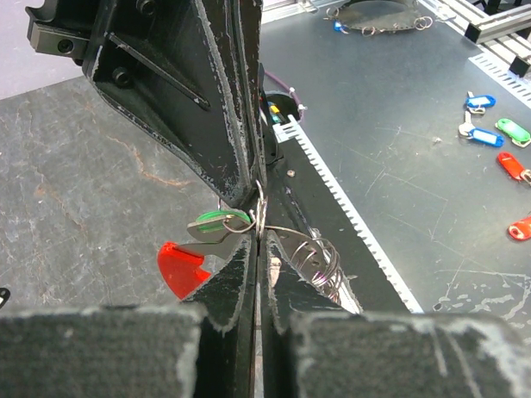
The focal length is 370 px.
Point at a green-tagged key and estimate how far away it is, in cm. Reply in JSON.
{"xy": [520, 135], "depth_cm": 53.1}
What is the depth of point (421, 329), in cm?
3.3
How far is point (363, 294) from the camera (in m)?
0.42
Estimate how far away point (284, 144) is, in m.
0.56
